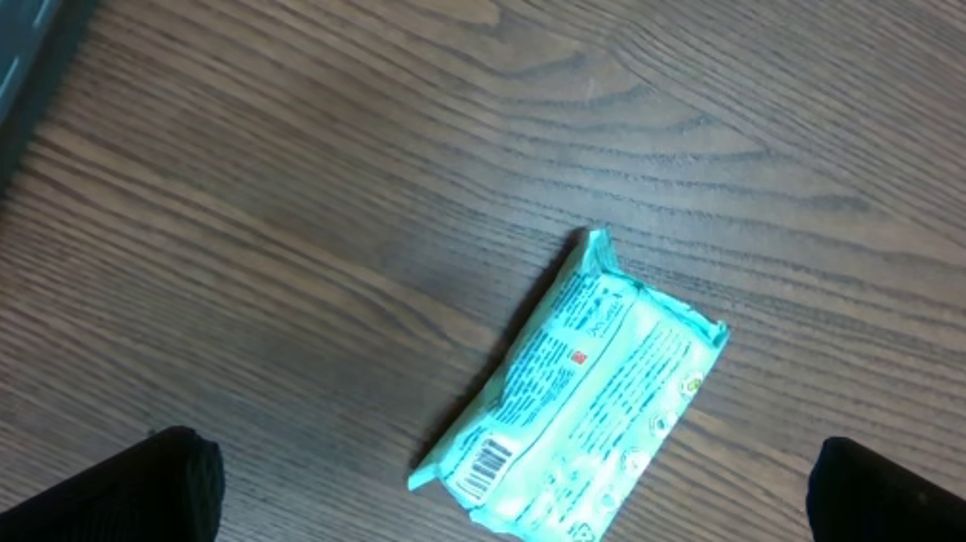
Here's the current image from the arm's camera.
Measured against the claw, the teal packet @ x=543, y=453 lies right.
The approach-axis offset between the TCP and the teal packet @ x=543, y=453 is 0.114m.
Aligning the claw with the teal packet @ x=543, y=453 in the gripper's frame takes 0.014m right and 0.110m down.
